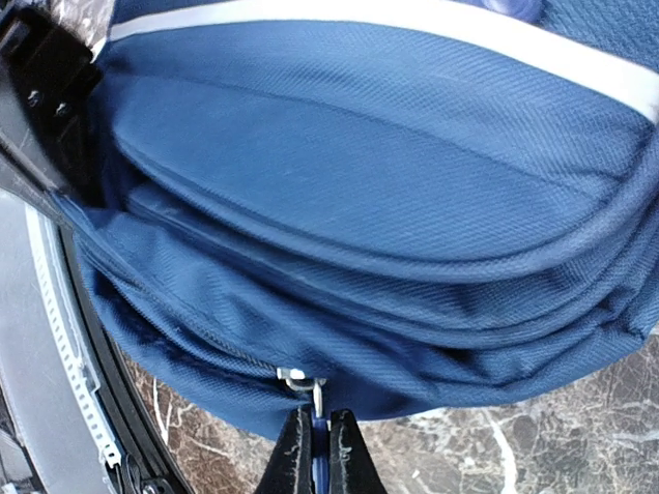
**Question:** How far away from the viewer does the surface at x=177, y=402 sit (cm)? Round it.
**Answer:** 22cm

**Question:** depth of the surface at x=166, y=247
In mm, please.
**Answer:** 102mm

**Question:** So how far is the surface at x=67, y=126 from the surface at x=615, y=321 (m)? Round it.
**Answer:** 0.25m

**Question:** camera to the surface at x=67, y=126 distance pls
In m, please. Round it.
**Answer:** 0.14m

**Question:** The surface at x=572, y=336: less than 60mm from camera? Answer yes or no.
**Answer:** No

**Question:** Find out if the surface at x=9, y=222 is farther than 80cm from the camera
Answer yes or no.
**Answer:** No

